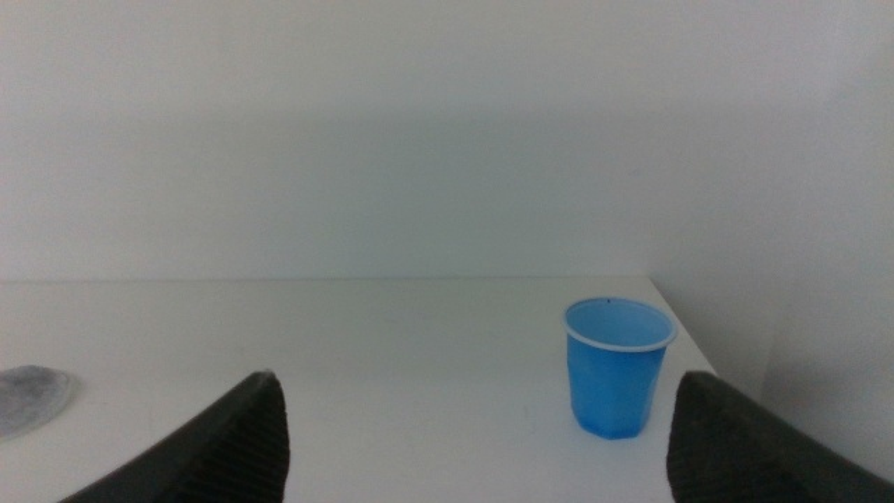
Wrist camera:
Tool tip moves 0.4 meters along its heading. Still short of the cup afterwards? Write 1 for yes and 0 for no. 0
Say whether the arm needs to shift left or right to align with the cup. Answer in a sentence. To center on the cup, the arm must translate right.
